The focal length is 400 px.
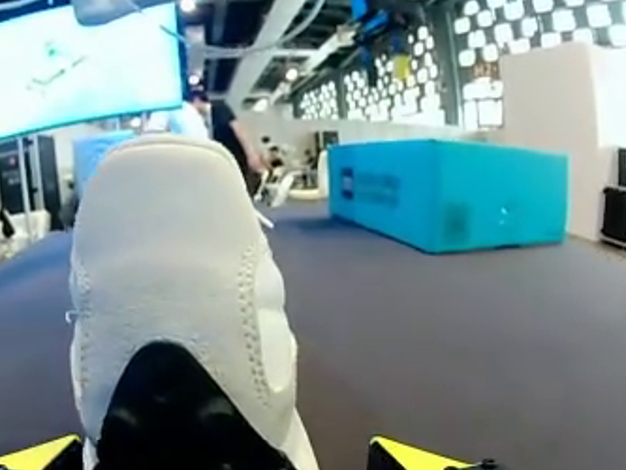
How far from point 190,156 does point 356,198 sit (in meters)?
0.60

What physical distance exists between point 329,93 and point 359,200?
727.1 centimetres

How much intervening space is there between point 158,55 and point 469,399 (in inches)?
74.21

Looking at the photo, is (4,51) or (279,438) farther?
(4,51)

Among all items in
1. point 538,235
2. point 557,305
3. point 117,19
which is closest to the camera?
point 557,305

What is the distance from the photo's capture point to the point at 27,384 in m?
0.18

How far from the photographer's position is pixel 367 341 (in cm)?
25.5

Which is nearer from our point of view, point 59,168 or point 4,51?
point 4,51

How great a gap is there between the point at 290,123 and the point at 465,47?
3.48m

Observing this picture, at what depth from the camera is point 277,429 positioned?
96mm

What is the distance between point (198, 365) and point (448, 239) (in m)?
0.45

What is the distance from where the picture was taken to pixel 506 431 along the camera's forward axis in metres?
0.16

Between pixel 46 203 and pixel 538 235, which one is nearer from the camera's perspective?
pixel 538 235

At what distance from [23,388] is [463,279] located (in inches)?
15.37

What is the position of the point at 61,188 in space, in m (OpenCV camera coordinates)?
(-2.921, -0.656, 3.999)

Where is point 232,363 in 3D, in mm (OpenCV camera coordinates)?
(-17, 28, 82)

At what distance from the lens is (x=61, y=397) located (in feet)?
0.57

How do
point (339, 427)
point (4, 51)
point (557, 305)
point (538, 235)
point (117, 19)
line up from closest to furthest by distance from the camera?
point (339, 427) → point (557, 305) → point (538, 235) → point (117, 19) → point (4, 51)

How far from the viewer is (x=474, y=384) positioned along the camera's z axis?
0.20 meters

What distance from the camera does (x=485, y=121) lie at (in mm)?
5258

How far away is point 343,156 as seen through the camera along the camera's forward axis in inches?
27.86

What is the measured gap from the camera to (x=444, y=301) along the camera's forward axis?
1.068 ft

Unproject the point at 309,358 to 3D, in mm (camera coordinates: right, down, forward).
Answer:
(-1, 74, 234)
